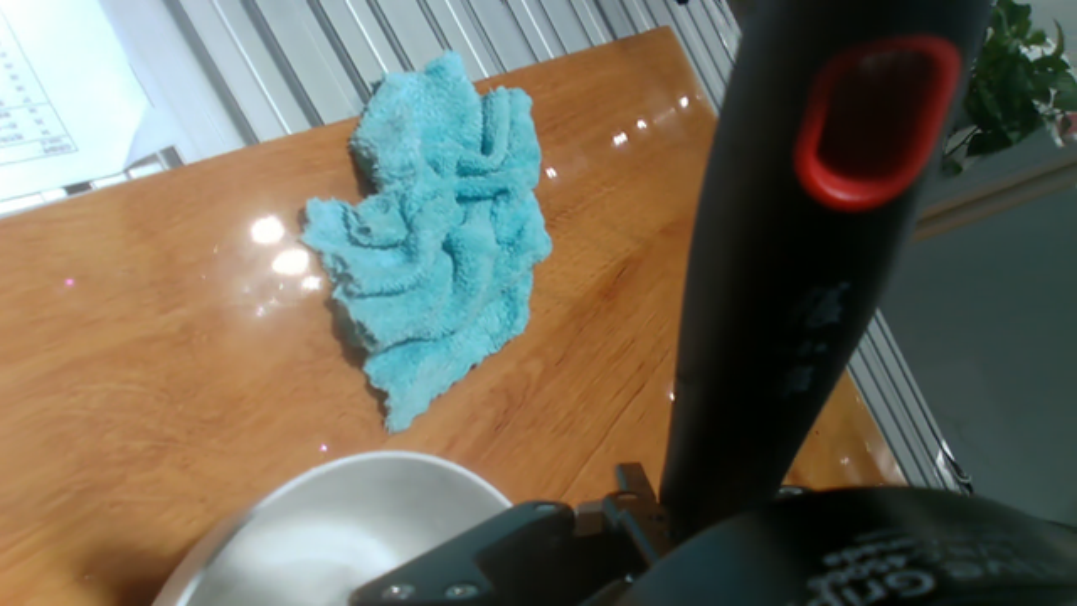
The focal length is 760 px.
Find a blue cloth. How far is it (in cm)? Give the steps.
Position in the image: (431, 251)
Edge pixels: (380, 87), (497, 348)
Span in the image = sqrt((497 - 380)^2 + (348 - 87)^2) = 286 px
Real span ≈ 16.9 cm
Distance = focal length * real span / span in the image = 760 * 16.9 / 286 = 44.9 cm
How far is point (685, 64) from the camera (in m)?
0.790
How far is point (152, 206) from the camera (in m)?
0.346
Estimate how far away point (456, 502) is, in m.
0.329
